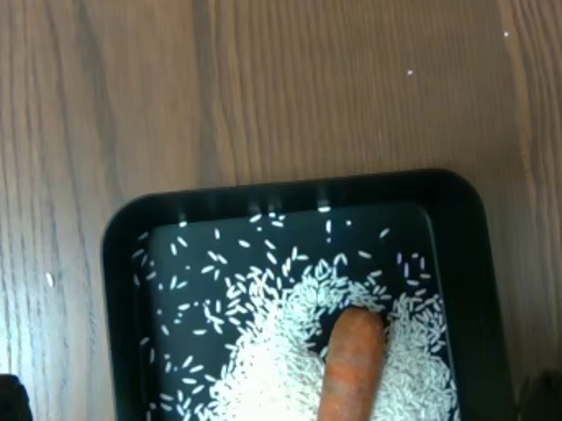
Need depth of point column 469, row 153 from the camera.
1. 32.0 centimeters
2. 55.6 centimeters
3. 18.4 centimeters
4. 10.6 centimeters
1. 32.0 centimeters
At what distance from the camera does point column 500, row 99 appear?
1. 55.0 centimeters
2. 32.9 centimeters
2. 32.9 centimeters
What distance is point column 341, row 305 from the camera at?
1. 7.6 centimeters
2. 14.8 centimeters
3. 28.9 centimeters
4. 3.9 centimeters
3. 28.9 centimeters
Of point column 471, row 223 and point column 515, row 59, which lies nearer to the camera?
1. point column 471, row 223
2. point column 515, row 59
1. point column 471, row 223
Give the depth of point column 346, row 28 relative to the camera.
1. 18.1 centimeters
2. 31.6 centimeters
2. 31.6 centimeters
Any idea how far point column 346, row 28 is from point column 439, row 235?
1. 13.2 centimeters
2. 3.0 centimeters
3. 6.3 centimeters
1. 13.2 centimeters
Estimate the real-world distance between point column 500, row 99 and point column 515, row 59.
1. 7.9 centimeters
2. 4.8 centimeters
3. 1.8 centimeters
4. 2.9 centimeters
4. 2.9 centimeters
